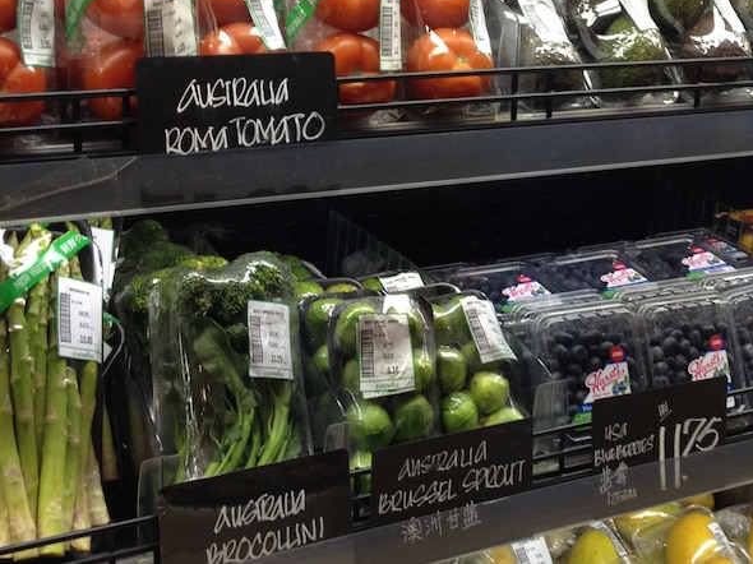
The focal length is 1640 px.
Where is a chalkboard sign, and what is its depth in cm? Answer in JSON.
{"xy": [236, 101], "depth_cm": 105.3}
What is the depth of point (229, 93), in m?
1.050
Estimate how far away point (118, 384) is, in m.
1.267
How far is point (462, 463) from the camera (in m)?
1.169
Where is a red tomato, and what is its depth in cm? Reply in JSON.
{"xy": [448, 60], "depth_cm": 119.3}
